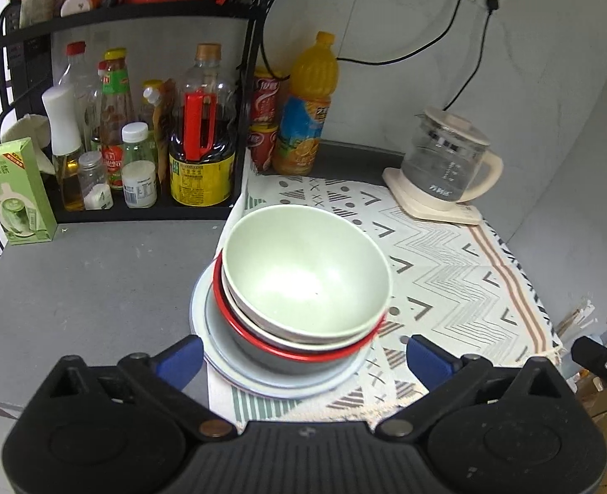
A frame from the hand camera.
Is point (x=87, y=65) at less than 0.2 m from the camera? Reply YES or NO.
NO.
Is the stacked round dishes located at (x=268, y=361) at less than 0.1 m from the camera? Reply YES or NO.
NO.
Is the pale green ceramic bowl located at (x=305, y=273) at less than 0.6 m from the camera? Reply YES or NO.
YES.
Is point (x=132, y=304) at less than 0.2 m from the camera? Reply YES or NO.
NO.
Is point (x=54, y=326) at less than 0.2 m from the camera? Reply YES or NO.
NO.
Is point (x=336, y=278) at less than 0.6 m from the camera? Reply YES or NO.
YES.
